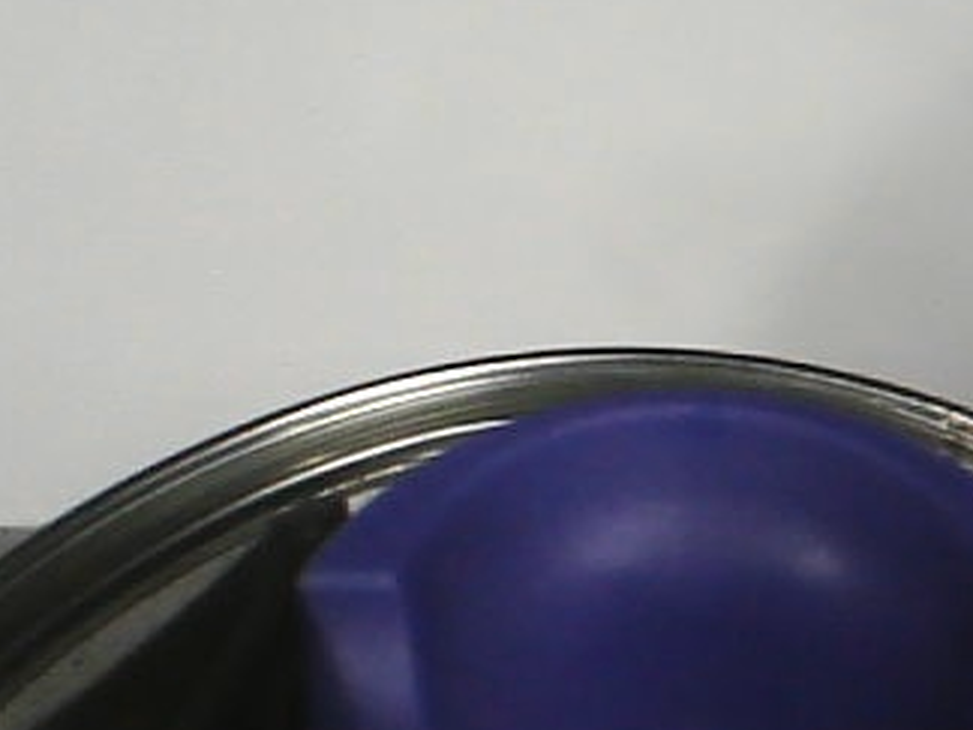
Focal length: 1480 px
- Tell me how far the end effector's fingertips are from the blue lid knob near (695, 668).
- 0.8 centimeters
